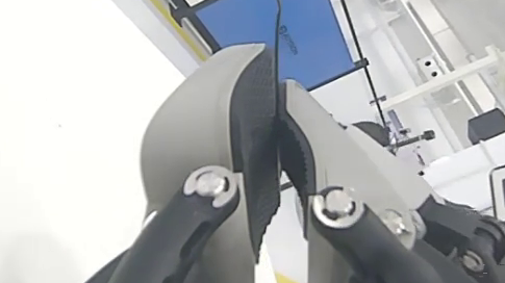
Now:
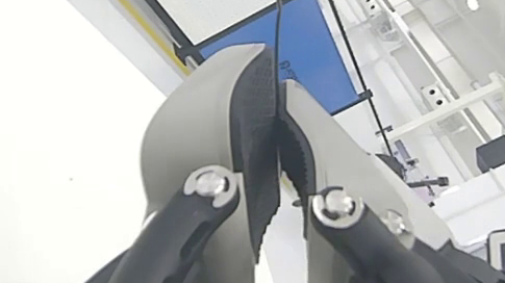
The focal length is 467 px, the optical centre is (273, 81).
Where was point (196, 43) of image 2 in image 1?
[192, 4]
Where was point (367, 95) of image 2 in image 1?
[362, 63]
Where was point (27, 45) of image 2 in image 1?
out of view
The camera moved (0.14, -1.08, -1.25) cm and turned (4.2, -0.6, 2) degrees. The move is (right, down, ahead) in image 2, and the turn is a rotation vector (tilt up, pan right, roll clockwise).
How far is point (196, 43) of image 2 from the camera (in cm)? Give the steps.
Same point in image 1: (192, 4)
Lens distortion: small
Without the rotation = (192, 4) rotated by (-4.2, 0.6, -2) degrees = (196, 42)
Shift in y = 42 - 43 = -1 px, too small to triangulate
Depth by eye ~ 294.3 cm
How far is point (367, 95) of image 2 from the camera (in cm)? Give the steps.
Same point in image 1: (362, 63)
Lens distortion: small
Without the rotation = (362, 63) rotated by (-4.2, 0.6, -2) degrees = (367, 94)
Shift in y = 94 - 95 = -1 px, too small to triangulate
Depth by eye ~ 347.9 cm
